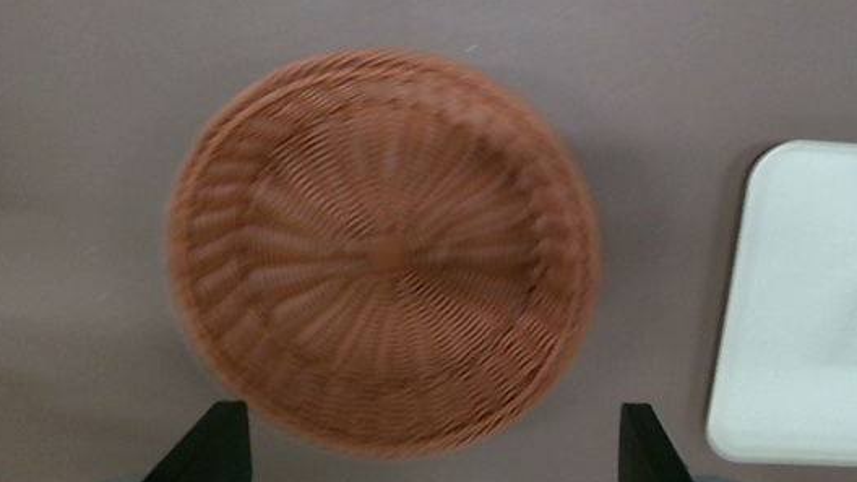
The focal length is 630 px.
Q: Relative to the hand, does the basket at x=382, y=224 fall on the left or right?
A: left
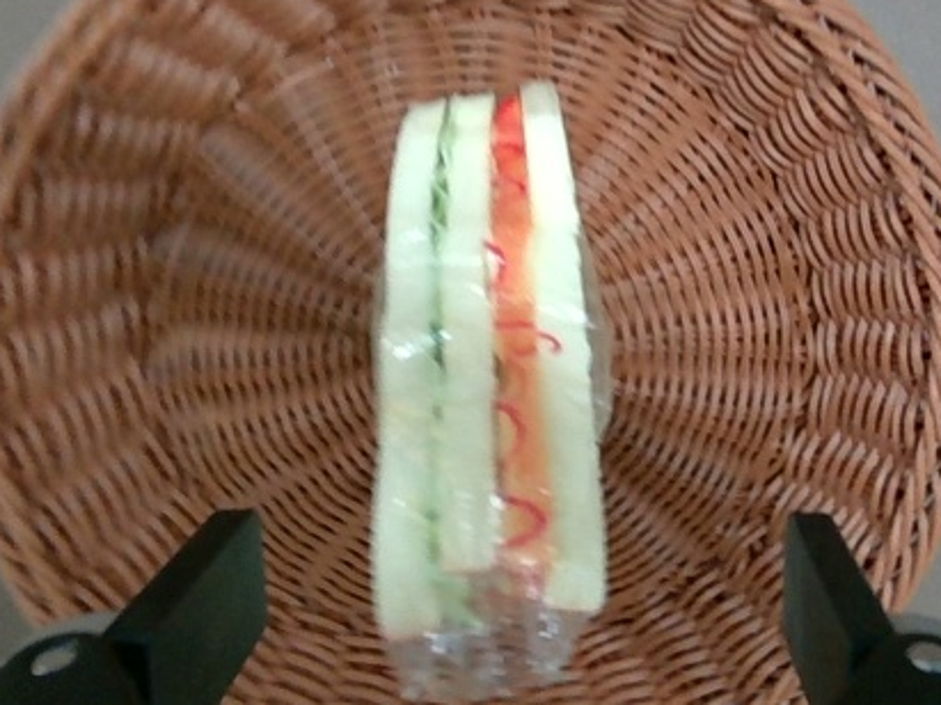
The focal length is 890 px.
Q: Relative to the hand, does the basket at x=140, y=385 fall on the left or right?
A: left
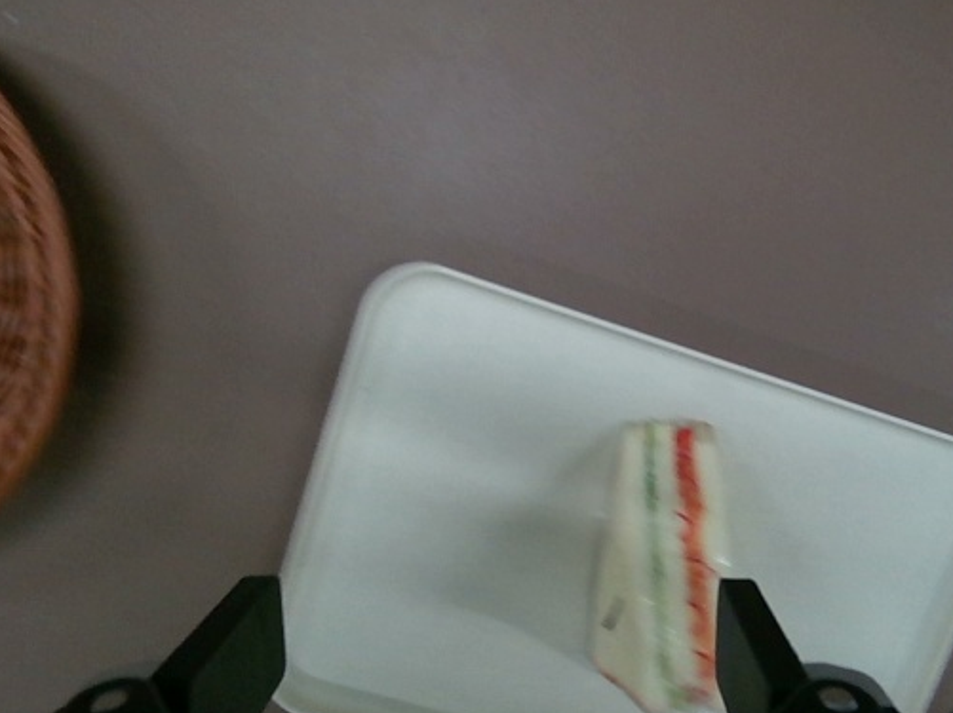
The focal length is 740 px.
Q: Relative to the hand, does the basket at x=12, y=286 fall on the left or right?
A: left
